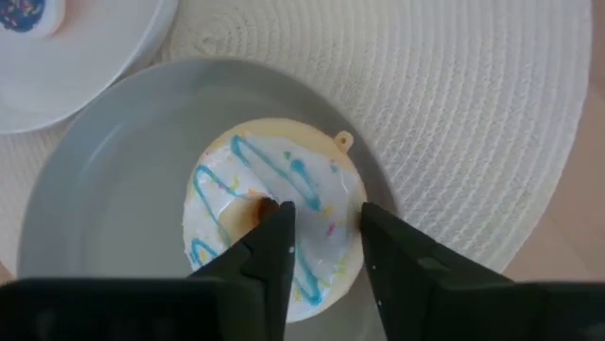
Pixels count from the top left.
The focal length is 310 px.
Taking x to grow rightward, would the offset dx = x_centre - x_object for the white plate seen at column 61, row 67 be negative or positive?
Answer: positive
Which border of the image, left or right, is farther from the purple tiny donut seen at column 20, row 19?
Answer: right
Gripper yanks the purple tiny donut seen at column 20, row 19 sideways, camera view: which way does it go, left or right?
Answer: right
